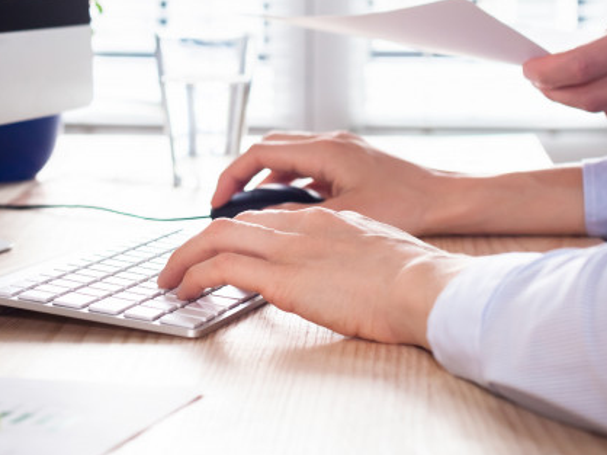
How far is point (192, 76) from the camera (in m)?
1.386
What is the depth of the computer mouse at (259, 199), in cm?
106.1
